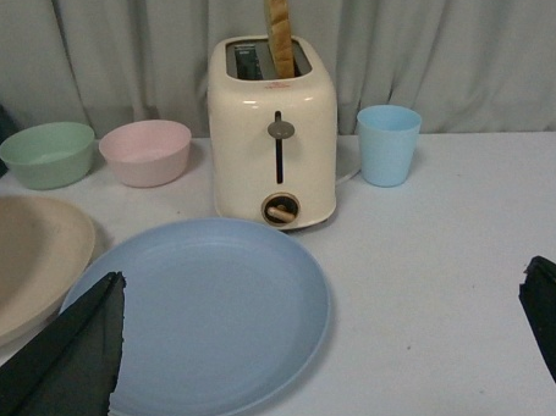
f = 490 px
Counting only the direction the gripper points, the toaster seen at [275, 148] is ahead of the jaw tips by 342 mm.
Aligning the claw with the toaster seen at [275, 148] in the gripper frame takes 2 mm right and 152 mm down.
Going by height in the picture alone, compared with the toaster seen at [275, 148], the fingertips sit lower.
